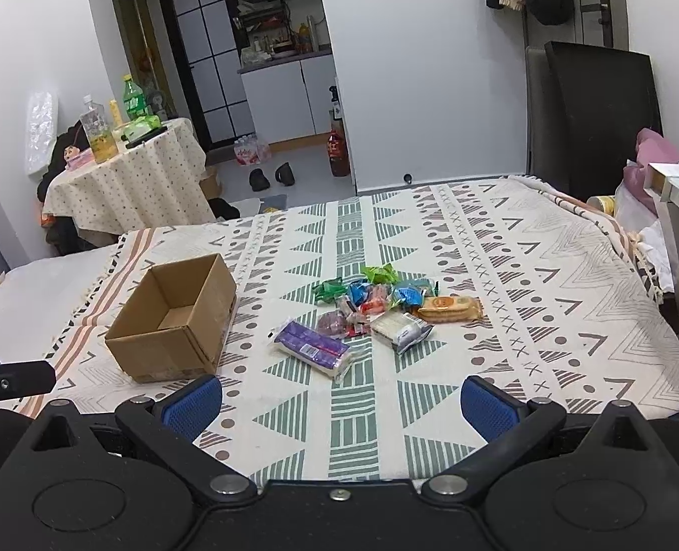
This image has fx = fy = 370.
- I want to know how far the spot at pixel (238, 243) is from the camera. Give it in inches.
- It's 33.9in away.
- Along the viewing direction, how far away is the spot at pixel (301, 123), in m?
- The depth is 2.842m.
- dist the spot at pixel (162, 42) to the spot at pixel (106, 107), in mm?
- Close to 1850mm.
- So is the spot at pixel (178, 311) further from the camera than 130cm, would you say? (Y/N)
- N
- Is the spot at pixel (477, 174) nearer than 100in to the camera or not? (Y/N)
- Y
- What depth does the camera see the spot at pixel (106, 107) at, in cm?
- Its depth is about 155.0cm.
